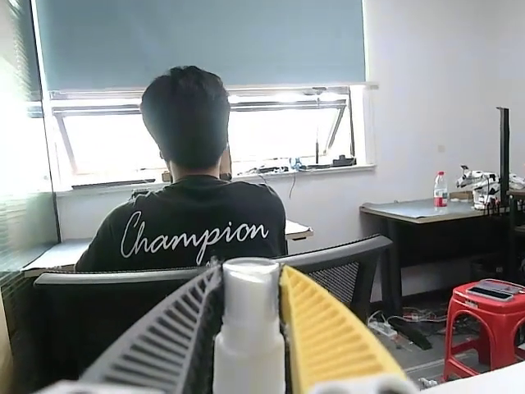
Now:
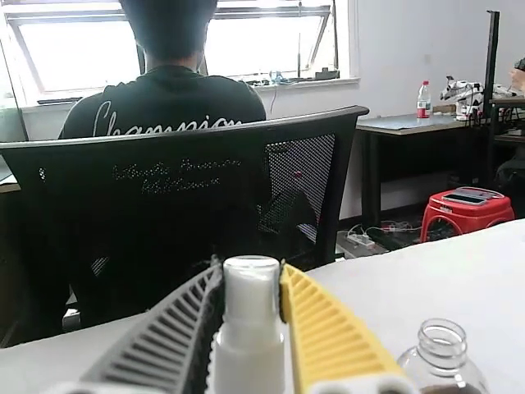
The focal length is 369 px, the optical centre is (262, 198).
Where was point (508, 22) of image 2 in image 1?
[519, 113]
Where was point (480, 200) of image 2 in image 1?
[506, 296]
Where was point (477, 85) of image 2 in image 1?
[492, 176]
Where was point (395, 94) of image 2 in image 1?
[411, 180]
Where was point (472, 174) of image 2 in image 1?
[495, 264]
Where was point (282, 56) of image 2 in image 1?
[301, 143]
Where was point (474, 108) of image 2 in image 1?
[492, 198]
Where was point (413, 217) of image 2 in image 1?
[436, 304]
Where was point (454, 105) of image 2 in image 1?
[470, 192]
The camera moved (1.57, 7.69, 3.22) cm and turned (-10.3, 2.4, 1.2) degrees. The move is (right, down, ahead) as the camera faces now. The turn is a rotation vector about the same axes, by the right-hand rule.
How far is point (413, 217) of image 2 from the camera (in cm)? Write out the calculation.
In image 1: (436, 304)
Lens distortion: small
Without the rotation = (436, 304) rotated by (10.3, -2.4, -1.2) degrees = (413, 230)
Shift in y = 230 - 217 = 13 px
Pixels from centre = 230 - 198 = 32 px
Depth = (focal length * move down - pixels from centre * move ahead) / shift = (369 * 7.69 - 32 * 3.22) / 13 = (2837.61 - 103.04) / 13 = 2734.57 / 13 = 210.4 cm
